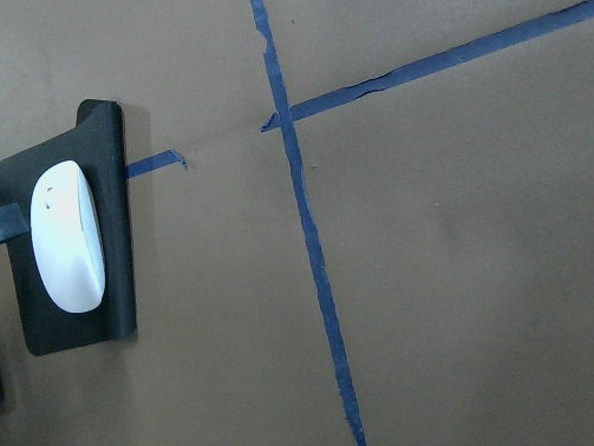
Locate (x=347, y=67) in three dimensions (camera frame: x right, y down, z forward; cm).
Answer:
(3.2, -9.6, 33.5)

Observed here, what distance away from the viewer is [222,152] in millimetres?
373

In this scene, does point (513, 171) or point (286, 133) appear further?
point (286, 133)

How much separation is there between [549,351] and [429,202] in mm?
102

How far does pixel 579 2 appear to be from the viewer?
28.3cm

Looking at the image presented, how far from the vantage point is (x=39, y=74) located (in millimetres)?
439

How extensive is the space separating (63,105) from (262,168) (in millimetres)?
186

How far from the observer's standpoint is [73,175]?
40.0cm

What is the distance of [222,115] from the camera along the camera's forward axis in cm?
37.2

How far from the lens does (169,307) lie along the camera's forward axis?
0.40 m

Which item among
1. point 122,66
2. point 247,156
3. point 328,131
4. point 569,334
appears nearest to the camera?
point 569,334

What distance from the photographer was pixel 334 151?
34.0cm

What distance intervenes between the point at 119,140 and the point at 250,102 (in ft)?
0.36

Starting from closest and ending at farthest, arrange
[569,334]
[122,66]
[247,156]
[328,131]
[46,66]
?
1. [569,334]
2. [328,131]
3. [247,156]
4. [122,66]
5. [46,66]

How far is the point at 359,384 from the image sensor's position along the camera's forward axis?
1.115 ft

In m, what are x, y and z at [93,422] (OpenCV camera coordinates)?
(-0.157, 0.154, 0.427)

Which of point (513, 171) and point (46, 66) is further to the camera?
point (46, 66)

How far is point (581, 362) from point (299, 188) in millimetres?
187

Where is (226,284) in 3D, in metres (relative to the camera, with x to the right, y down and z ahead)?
(-0.048, 0.042, 0.375)

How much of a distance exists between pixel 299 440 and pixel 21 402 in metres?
0.25

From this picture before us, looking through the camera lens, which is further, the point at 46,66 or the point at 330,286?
the point at 46,66

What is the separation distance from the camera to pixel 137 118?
40.1 cm

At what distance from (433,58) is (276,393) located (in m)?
0.23
